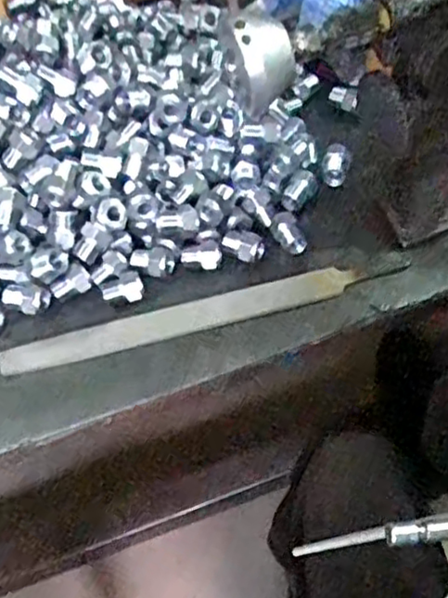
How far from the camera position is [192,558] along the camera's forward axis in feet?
3.071

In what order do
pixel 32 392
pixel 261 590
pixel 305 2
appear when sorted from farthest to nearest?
pixel 261 590, pixel 305 2, pixel 32 392

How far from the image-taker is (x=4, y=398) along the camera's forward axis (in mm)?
483

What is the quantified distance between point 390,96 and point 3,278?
0.998ft

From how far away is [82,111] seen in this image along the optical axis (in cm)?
53.8

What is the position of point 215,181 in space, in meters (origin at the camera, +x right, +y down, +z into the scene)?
(-0.004, -0.087, 0.529)

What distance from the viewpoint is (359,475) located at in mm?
572

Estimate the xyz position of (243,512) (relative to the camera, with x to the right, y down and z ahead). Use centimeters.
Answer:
(2.8, 31.4, 93.9)

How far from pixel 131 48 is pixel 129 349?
0.262 metres

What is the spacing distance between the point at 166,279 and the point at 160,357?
6.3cm

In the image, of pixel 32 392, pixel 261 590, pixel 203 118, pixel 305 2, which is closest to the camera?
pixel 32 392

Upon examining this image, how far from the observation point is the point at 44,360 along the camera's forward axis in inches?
19.27

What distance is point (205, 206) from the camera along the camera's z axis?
1.675 ft

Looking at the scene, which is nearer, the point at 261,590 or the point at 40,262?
the point at 40,262

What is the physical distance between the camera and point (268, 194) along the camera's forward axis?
21.32 inches

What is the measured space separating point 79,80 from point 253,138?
0.135 meters

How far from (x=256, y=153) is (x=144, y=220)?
0.358 feet

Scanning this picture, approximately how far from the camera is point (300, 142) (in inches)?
21.38

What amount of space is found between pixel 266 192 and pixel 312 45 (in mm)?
153

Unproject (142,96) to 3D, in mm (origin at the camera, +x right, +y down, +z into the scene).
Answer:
(-60, -152, 551)

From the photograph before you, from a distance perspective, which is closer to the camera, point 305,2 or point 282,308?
point 282,308

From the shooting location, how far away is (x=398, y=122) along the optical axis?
18.34 inches

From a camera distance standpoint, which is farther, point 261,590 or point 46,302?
point 261,590
